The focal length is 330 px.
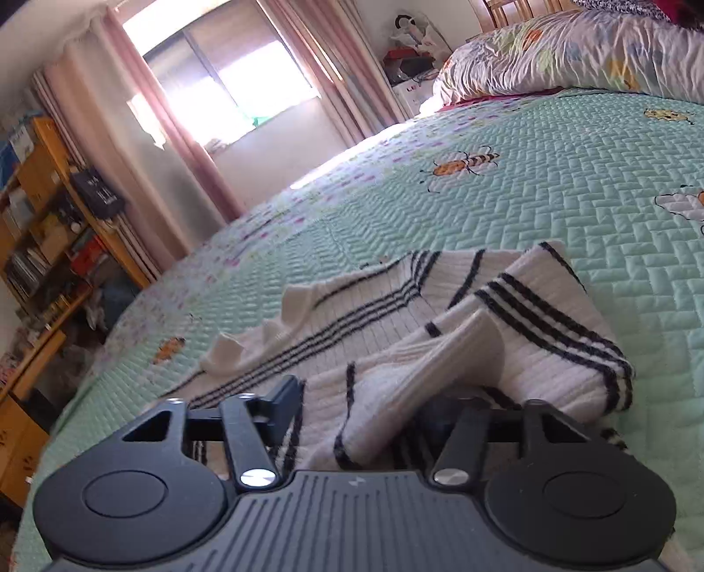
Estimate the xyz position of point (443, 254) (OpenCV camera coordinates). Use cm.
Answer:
(7.2, -4.1, 26.4)

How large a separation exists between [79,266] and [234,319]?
1.888 meters

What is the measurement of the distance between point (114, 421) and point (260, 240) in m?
0.531

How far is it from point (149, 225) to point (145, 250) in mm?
165

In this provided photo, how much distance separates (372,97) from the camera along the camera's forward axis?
185.6 cm

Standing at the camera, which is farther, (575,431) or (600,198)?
(600,198)

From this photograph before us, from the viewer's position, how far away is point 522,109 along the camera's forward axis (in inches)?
25.06

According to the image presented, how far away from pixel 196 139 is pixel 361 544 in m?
2.288

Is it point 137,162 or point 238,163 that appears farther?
point 238,163

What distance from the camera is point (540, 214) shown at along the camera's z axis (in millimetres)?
275

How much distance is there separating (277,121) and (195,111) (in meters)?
0.835

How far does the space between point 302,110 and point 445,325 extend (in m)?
2.231

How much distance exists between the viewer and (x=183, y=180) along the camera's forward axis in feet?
5.852

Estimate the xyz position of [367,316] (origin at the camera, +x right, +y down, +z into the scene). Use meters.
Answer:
(0.009, 0.010, 0.261)

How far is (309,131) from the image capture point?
6.577 ft

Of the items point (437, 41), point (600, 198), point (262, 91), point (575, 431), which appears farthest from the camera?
point (262, 91)

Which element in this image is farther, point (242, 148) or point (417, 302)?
point (242, 148)

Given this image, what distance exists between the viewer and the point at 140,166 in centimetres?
163.1

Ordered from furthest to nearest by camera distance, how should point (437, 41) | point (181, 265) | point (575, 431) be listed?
1. point (437, 41)
2. point (181, 265)
3. point (575, 431)

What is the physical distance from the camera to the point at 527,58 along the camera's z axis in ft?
2.090

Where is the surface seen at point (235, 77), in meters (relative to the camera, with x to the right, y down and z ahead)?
(-1.012, -1.896, 2.145)

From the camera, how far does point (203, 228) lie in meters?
1.927

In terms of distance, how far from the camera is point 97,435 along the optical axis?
39.3cm
